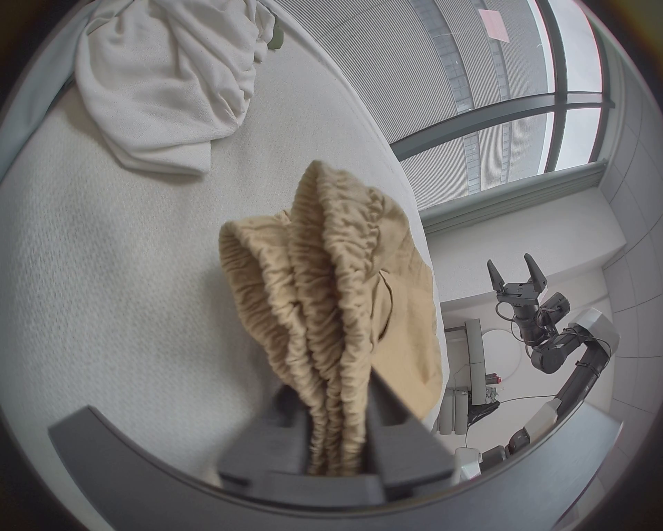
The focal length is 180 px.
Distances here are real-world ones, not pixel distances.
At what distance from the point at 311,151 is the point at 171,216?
0.455 feet

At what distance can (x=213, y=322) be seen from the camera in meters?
0.06

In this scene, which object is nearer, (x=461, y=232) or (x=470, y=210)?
(x=470, y=210)

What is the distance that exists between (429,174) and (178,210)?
5.617 feet

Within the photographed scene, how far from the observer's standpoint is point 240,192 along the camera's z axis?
3.33 inches

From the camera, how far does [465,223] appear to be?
1609mm

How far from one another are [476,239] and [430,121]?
4.230 ft

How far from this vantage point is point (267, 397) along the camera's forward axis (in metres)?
0.07

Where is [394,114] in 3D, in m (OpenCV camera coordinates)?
(0.433, -1.034, 0.958)

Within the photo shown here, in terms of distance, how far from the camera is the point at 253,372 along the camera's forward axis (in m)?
0.07

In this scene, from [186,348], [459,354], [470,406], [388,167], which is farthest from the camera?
[459,354]

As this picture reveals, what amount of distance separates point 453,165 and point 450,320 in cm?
190.0

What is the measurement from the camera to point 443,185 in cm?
139.7

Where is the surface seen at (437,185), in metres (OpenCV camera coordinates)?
(0.968, -0.732, 1.397)

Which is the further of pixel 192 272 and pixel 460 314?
pixel 460 314

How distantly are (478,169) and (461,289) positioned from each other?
117.5 cm

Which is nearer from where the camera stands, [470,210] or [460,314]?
[470,210]

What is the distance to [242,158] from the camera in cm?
8.8

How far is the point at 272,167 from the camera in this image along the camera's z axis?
10.7 centimetres

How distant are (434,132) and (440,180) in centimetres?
48.2

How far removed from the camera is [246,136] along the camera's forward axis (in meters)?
0.09

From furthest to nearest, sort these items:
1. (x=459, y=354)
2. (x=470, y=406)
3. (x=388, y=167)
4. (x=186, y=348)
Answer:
(x=459, y=354), (x=470, y=406), (x=388, y=167), (x=186, y=348)

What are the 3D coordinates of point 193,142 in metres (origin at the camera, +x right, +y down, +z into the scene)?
(-0.062, -0.056, 0.058)
